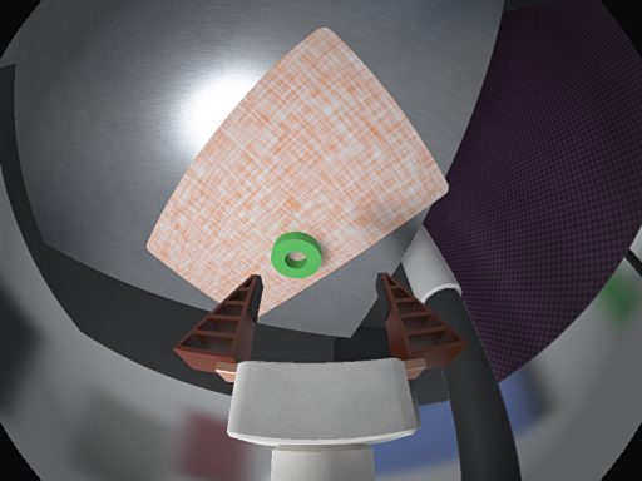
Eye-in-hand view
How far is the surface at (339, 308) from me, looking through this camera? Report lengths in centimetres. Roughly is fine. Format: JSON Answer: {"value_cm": 42}
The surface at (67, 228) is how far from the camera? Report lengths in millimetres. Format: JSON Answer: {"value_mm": 310}
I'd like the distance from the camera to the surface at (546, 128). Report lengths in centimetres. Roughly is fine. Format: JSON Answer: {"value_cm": 32}
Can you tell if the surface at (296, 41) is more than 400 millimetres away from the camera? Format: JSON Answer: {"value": false}
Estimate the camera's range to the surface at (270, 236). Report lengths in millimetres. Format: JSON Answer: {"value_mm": 319}
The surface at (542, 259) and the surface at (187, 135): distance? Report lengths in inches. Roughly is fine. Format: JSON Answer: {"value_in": 27}
